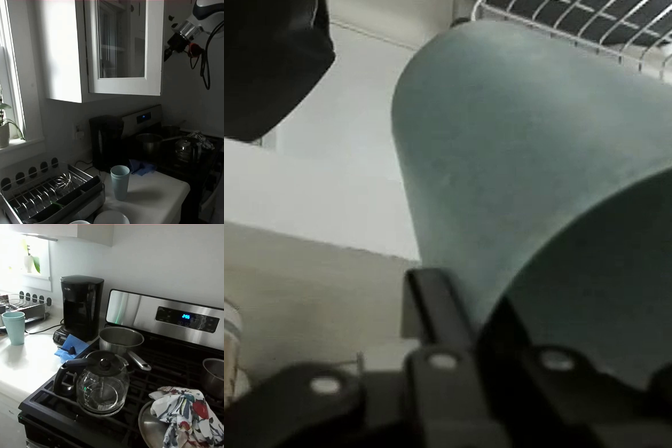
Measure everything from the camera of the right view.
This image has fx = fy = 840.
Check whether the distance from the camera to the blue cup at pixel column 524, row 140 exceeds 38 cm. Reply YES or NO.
NO
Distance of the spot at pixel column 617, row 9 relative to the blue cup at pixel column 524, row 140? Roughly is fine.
~83 cm
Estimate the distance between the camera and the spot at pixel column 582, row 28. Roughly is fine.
98 cm or so.
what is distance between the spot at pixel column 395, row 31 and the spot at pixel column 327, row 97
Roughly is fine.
roughly 12 cm
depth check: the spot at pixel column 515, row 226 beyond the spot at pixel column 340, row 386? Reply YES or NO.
YES
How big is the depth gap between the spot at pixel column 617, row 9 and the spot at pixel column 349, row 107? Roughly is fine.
Around 14 cm deeper.
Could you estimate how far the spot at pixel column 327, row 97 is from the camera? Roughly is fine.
It's about 80 cm away.
